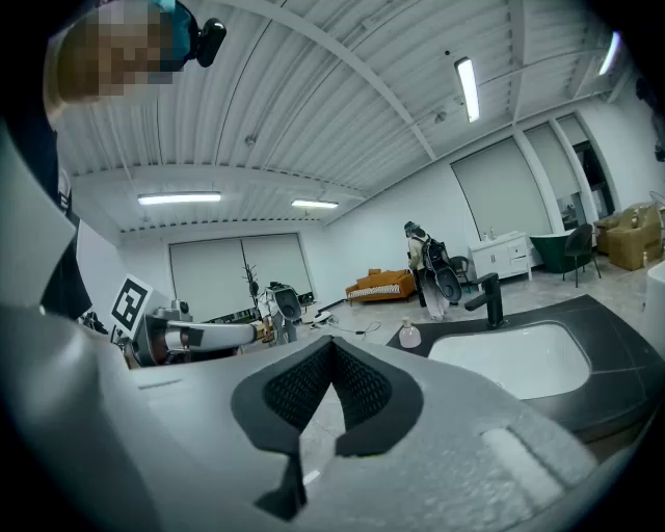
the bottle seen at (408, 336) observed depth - 1.6 ft
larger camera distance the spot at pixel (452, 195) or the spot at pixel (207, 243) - the spot at pixel (207, 243)
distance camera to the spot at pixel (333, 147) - 6.7 ft
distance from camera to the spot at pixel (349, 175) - 9.6 ft
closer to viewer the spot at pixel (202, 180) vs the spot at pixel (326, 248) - the spot at pixel (202, 180)
